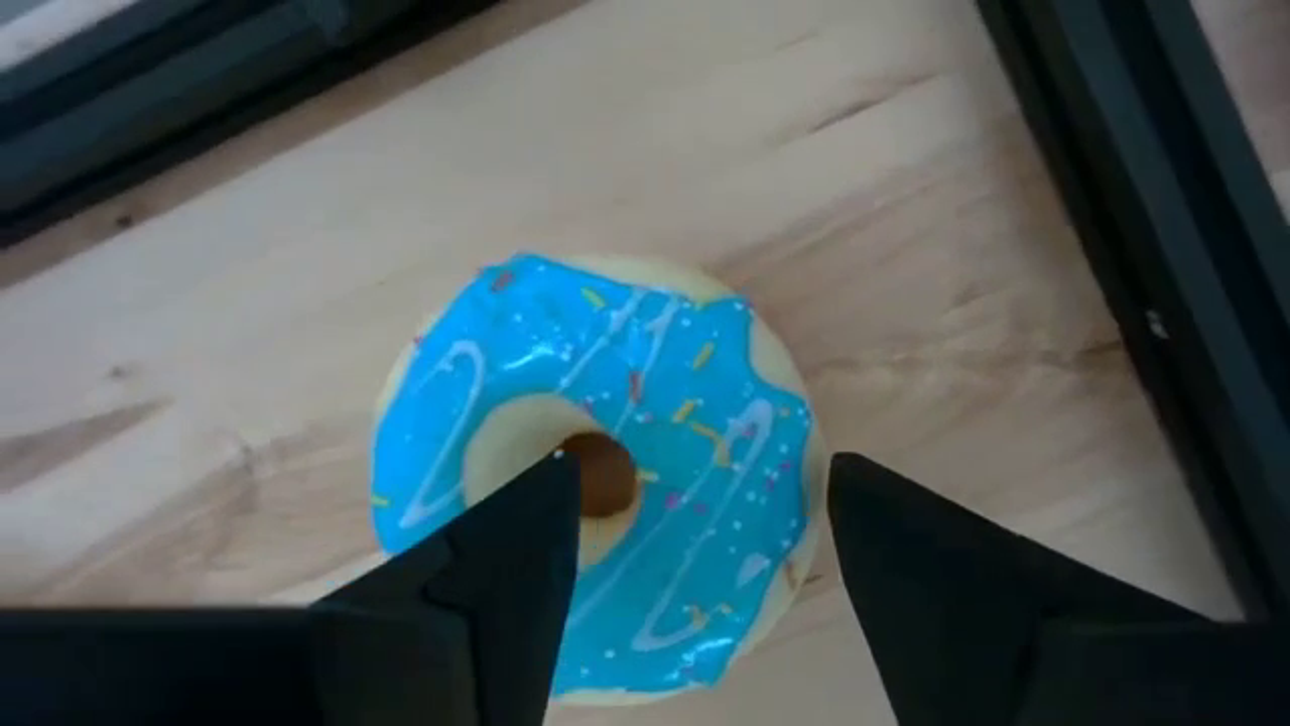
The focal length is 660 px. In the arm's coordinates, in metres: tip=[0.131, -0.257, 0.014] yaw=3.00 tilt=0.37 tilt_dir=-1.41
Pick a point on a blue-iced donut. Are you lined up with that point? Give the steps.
Blue-iced donut: at (595, 464)
Where the gripper would land: (711, 477)
Gap right in the image ≈ -0.020 m
Gap up in the image ≈ 0.000 m
Image right, in the arm's axes = (cos(yaw), sin(yaw)) = (cos(3.00), sin(3.00)) = (-0.990, 0.141)
Image up, in the arm's axes = (-sin(yaw), cos(yaw)) = (-0.141, -0.990)
Move = gap right × image right + gap up × image up = -0.020 × (-0.990, 0.141) + 0.000 × (-0.141, -0.990) = (0.020, -0.003) m
Target = tip + move = (0.131, -0.257) + (0.020, -0.003) = (0.151, -0.260) m
Length of the move = √(0.020² + (-0.003)²) = 0.02022 m
Lined up (within 0.02 m)? 0.02022 ≥ 0.02, so no
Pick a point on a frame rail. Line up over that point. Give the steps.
Frame rail: at (1129, 222)
Where the gripper would land: (711, 477)
Gap right in the image ≈ 0.076 m
Gap up in the image ≈ 0.044 m
Image right, in the arm's axes = (cos(yaw), sin(yaw)) = (cos(3.00), sin(3.00)) = (-0.990, 0.141)
Image up, in the arm's axes = (-sin(yaw), cos(yaw)) = (-0.141, -0.990)
Move = gap right × image right + gap up × image up = 0.076 × (-0.990, 0.141) + 0.044 × (-0.141, -0.990) = (-0.081, -0.033) m
Target = tip + move = (0.131, -0.257) + (-0.081, -0.033) = (0.050, -0.290) m
Length of the move = √((-0.081)² + (-0.033)²) = 0.087 m
Already lined up (within 0.02 m)? 0.087 ≥ 0.02, so no
